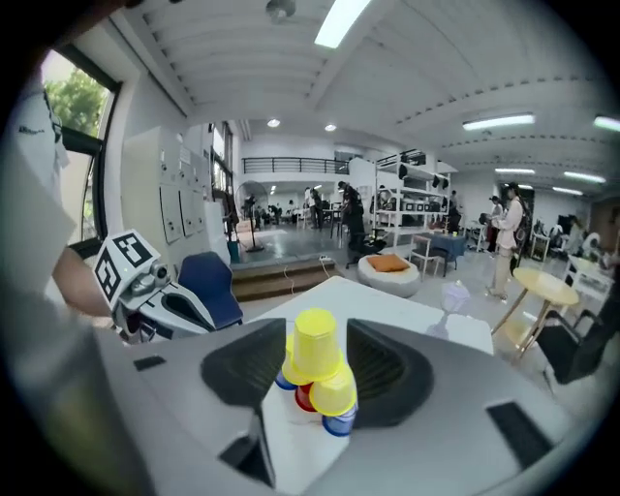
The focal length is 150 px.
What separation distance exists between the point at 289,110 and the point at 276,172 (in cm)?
354.3

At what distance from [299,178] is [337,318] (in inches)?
222.04

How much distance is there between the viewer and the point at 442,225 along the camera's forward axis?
2192mm

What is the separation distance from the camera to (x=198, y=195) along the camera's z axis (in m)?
1.359

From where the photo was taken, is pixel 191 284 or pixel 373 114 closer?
pixel 191 284

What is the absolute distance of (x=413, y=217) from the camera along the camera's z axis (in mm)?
5937

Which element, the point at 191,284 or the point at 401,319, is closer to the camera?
the point at 401,319

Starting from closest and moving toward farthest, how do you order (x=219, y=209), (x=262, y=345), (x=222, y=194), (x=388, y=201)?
(x=262, y=345) < (x=219, y=209) < (x=388, y=201) < (x=222, y=194)

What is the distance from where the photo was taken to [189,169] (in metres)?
1.123

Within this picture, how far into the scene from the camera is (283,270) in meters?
2.156

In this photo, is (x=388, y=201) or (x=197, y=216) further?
(x=388, y=201)

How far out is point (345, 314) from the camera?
1.574ft

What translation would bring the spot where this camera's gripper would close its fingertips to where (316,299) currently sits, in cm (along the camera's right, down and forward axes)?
(1.3, 16.3, 46.2)

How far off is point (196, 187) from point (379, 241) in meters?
2.782

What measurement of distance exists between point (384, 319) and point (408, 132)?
12.302 ft

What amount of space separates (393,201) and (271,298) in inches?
100.28

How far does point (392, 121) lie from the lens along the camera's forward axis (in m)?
2.246

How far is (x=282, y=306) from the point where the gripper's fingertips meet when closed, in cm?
47.6

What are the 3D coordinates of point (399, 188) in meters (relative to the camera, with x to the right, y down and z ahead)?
(1.415, -0.968, 2.155)

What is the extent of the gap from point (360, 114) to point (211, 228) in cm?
312.5

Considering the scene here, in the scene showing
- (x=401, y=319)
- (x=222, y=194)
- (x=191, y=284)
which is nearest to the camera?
(x=401, y=319)

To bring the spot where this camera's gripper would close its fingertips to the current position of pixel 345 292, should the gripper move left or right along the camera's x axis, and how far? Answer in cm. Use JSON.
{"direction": "right", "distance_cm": 13.9}

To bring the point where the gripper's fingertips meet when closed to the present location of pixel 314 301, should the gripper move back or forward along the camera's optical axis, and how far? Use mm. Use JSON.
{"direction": "forward", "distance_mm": 452}

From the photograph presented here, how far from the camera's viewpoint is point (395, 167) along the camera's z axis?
2323 millimetres

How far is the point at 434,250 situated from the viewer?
2.042m

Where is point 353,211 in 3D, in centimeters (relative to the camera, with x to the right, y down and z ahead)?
(68.8, -62.3, 254.6)

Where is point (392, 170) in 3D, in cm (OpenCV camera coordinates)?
(155.6, -152.6, 253.0)
